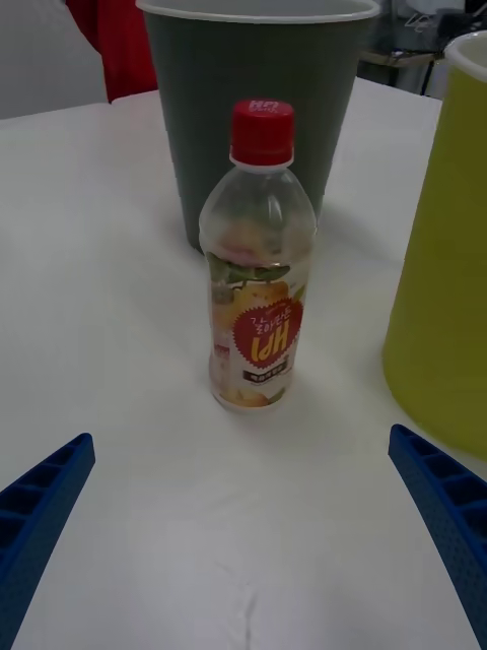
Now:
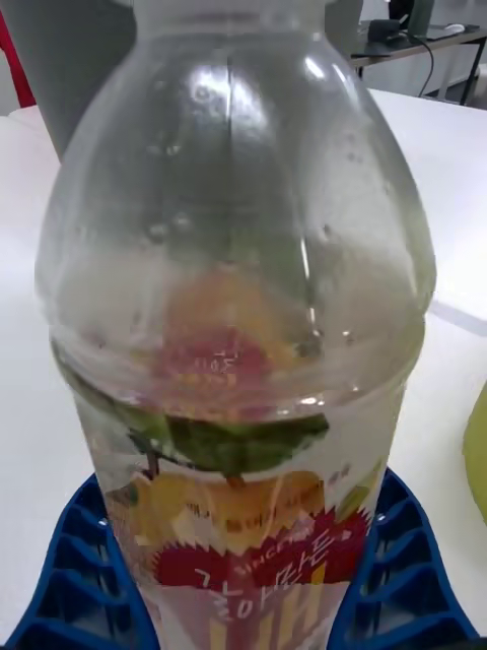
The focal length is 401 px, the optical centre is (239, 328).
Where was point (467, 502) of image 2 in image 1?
[379, 365]
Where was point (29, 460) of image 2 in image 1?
[144, 318]
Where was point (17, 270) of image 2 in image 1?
[129, 220]
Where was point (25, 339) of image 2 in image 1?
[137, 260]
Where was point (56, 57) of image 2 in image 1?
[185, 106]
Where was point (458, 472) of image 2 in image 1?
[380, 352]
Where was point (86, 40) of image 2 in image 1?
[202, 101]
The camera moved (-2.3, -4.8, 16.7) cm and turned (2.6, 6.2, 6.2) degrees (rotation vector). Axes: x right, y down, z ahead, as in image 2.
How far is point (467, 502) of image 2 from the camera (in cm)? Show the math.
In image 1: (379, 365)
Lens distortion: small
Without the rotation = (379, 365) rotated by (-2.6, -6.2, -6.2) degrees = (336, 369)
Disparity in y = 369 - 502 = -133 px
Pixels from centre = 369 - 328 = 41 px
Depth = (focal length · move down - pixels from centre · move ahead) / disparity = (401 · (-4.8) - 41 · 16.7) / (-133) = (-1924.8 - 684.7) / (-133) = -2609.5 / (-133) = 19.6 cm
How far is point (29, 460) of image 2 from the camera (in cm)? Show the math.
In image 1: (144, 318)
Lens distortion: small
Without the rotation = (144, 318) rotated by (-2.6, -6.2, -6.2) degrees = (97, 349)
Disparity in y = 349 - 460 = -111 px
Pixels from centre = 349 - 328 = 21 px
Depth = (focal length · move down - pixels from centre · move ahead) / disparity = (401 · (-4.8) - 21 · 16.7) / (-111) = (-1924.8 - 350.7) / (-111) = -2275.5 / (-111) = 20.5 cm
